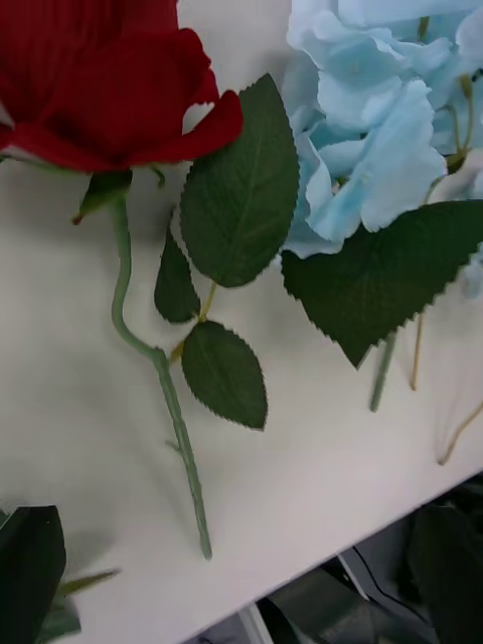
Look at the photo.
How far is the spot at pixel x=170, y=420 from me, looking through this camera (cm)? 22.2 centimetres
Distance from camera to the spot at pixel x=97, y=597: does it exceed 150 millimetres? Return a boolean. true
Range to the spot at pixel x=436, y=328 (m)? 0.340 metres
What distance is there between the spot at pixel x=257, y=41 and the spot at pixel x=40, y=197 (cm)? 12.7 centimetres
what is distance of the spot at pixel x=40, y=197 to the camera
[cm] 16.0 centimetres
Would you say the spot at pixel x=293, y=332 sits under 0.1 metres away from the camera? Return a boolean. false
